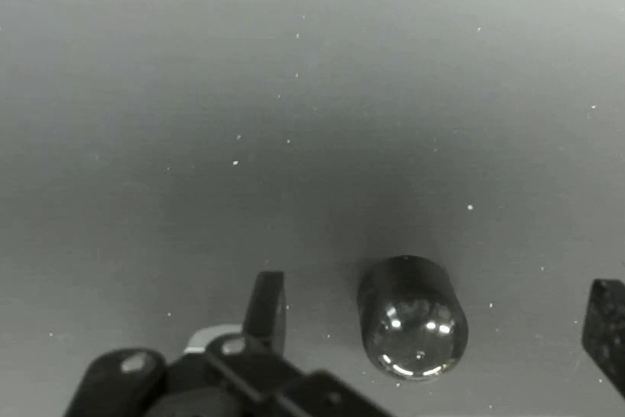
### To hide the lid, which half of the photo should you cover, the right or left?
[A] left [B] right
[B] right

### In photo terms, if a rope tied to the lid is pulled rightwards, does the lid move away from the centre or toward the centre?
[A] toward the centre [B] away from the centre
[B] away from the centre

